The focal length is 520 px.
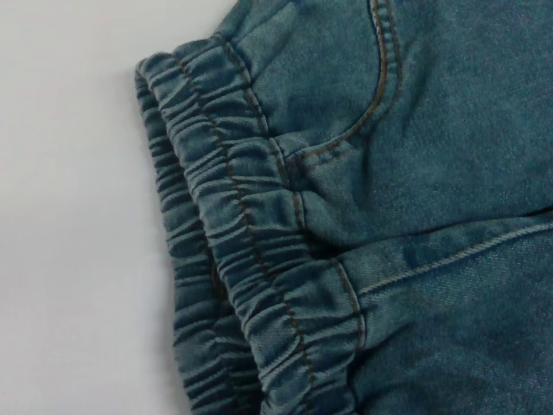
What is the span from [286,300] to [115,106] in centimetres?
12.5

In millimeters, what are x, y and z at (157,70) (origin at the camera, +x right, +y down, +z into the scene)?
(-51, -63, 240)

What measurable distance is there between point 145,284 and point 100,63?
0.110 meters

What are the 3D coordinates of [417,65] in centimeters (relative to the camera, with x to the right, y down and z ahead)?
(7.3, -7.2, 26.2)

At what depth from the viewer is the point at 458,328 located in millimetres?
219

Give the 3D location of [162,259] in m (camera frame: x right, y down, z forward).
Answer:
(-0.048, 0.022, 0.233)

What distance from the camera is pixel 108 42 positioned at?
259 millimetres

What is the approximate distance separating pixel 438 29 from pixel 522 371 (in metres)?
0.166

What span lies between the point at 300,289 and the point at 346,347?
1.13 inches

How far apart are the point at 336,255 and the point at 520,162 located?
0.100m

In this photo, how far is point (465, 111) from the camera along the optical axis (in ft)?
0.837

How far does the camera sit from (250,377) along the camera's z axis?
0.212m

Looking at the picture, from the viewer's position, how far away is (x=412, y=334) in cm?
21.6

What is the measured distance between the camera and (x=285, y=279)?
0.677 feet

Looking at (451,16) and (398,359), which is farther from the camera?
(451,16)

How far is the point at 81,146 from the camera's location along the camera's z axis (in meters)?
0.245

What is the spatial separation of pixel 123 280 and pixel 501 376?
0.533 ft

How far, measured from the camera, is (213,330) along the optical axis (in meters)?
0.214

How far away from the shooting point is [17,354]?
0.724ft
